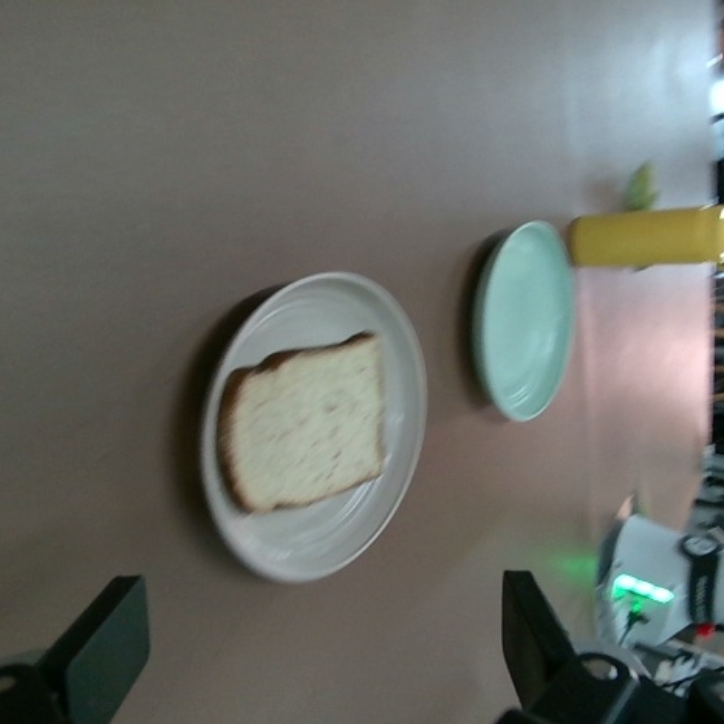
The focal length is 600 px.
The correct sideways move for the gripper to avoid the plate @ (291, 545) is to the right.
the on-screen vertical direction for getting the plate @ (291, 545) to the slice is up
